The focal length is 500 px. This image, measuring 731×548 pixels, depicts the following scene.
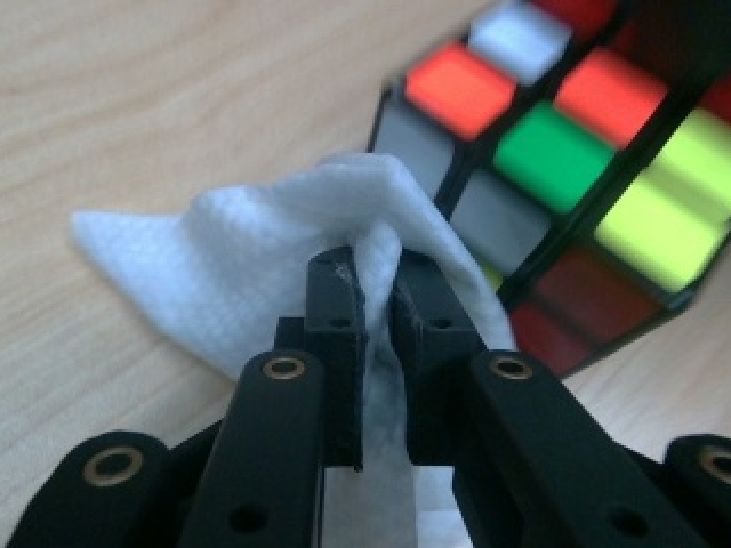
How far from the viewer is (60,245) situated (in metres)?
0.117

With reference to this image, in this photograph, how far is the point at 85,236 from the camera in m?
0.116

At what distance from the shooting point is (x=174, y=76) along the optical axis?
0.149m

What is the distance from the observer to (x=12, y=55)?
143 mm

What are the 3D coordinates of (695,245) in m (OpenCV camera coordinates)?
(0.047, -0.004, 0.075)

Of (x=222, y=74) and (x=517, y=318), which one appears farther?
(x=222, y=74)

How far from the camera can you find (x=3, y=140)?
129 mm

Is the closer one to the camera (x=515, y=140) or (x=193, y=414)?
(x=515, y=140)

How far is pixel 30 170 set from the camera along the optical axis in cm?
12.6

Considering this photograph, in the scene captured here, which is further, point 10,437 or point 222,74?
point 222,74

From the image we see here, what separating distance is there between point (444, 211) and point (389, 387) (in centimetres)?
3.2

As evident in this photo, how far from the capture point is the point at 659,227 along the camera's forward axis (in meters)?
0.076

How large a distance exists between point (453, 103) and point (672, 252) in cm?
3.9

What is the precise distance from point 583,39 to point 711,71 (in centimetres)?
2.1

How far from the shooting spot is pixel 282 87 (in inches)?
6.06

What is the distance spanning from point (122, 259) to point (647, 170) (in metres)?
0.103

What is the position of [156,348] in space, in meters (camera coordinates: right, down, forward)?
(-0.048, 0.017, 0.109)

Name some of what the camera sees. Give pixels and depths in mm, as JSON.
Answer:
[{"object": "cube", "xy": [567, 172], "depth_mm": 78}, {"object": "wipe", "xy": [295, 256], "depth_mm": 96}]
